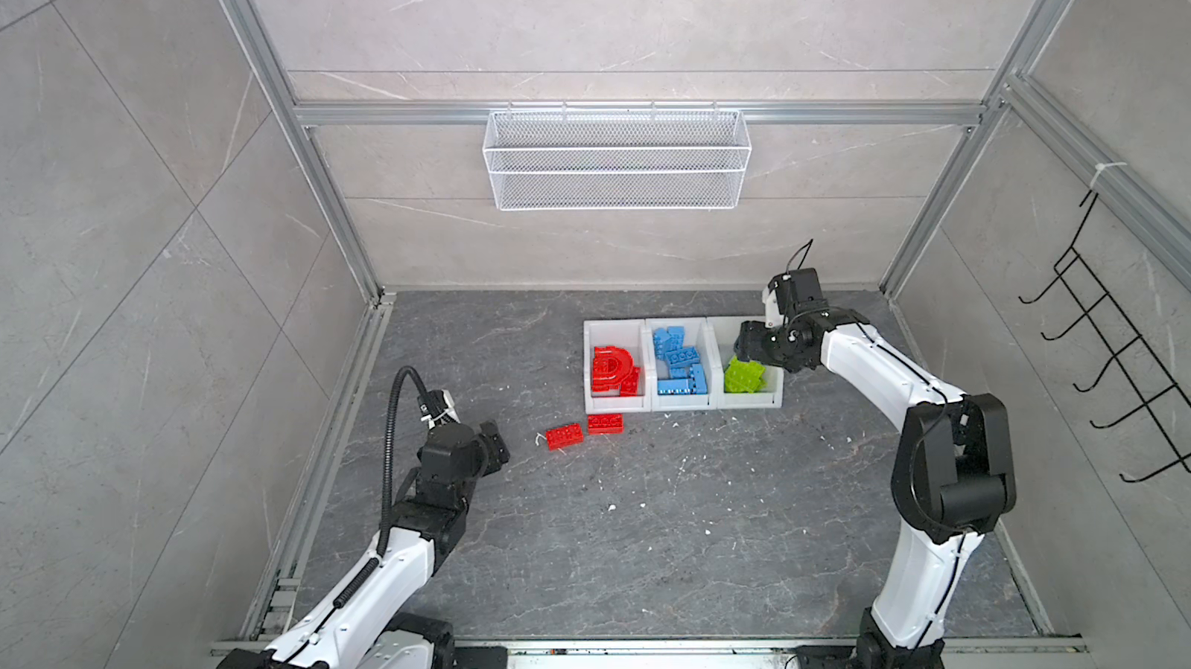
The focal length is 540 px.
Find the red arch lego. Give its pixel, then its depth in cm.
(614, 369), 103.5 cm
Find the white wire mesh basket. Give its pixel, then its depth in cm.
(575, 152), 92.5 cm
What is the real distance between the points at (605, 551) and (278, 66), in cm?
93.7
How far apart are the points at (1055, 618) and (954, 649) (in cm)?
19.3
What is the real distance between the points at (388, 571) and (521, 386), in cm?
54.2
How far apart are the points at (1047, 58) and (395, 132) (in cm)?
107.8
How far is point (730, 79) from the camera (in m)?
0.908
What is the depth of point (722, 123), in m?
0.939
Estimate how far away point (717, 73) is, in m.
0.895
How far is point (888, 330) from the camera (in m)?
1.167
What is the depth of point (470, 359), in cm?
111.4
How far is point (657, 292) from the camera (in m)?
1.226
